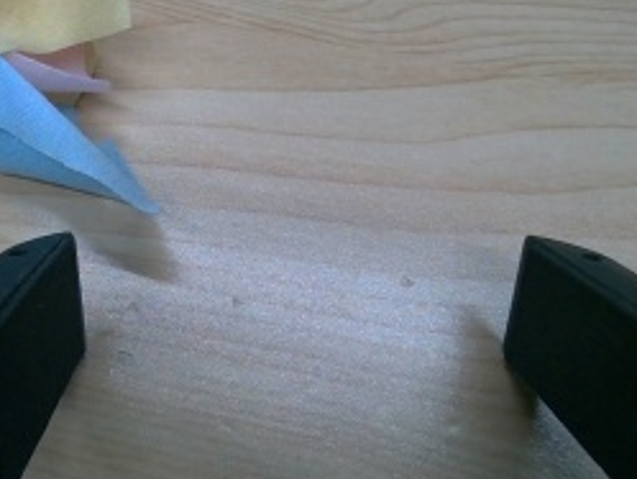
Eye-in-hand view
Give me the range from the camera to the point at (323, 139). About 12.4 centimeters.
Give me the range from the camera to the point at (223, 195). About 11.4 centimeters.
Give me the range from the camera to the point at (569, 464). About 9.7 centimeters.
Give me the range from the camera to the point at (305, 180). About 11.8 centimeters.
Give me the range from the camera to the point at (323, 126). About 12.6 centimeters.
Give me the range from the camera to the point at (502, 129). About 13.1 centimeters.
